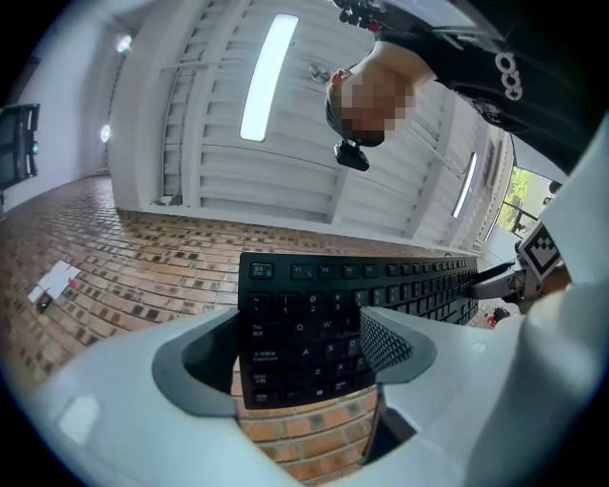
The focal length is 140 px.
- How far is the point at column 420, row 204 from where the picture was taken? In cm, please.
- It's 185.8 centimetres away.
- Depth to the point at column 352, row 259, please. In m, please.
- The depth is 0.102 metres.
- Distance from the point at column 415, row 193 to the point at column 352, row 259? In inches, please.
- Best guess: 99.1 inches.
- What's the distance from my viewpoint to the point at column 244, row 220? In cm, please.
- Approximately 112.9 centimetres.
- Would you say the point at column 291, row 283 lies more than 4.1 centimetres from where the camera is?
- yes
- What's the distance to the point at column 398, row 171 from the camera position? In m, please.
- 1.587 metres from the camera.
